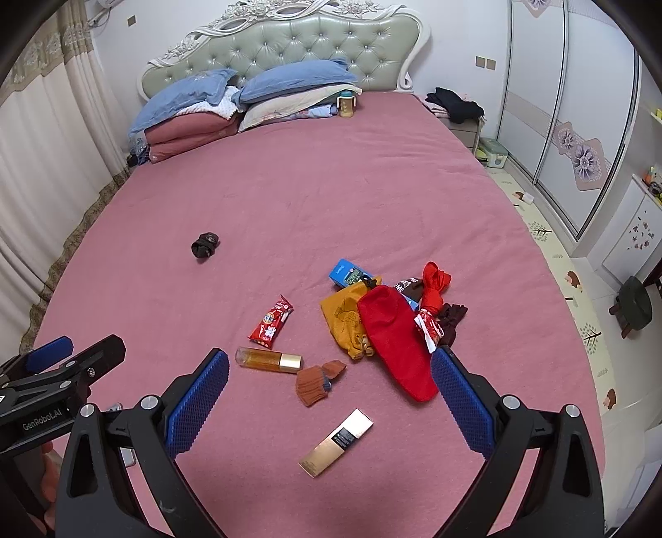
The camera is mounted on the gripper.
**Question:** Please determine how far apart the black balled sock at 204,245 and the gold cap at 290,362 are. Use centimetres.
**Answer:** 36.4 cm.

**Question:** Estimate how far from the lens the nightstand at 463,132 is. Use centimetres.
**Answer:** 131.5 cm.

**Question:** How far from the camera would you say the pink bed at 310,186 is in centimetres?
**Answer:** 71.0 cm.

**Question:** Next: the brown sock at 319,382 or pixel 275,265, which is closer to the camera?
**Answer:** The brown sock at 319,382.

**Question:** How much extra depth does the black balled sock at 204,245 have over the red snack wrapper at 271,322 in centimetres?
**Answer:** 11.8 cm.

